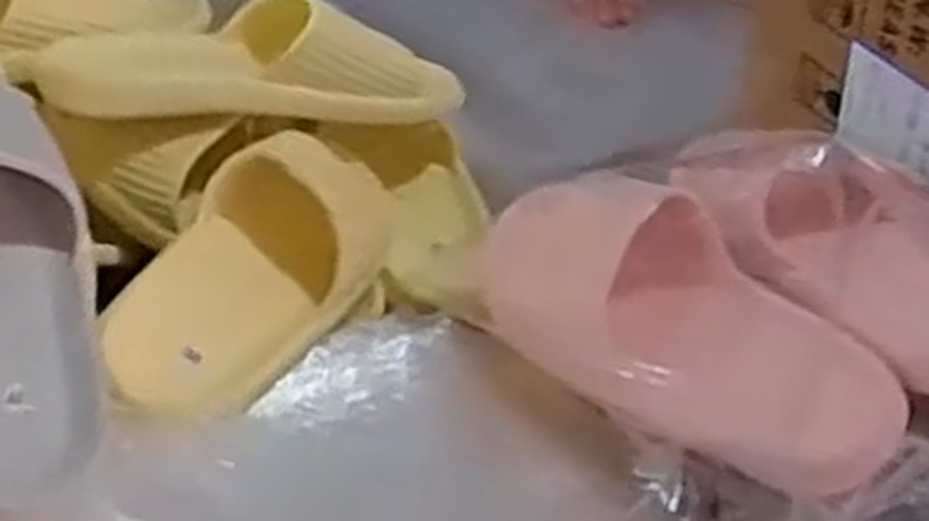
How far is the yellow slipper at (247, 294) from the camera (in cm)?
72.0
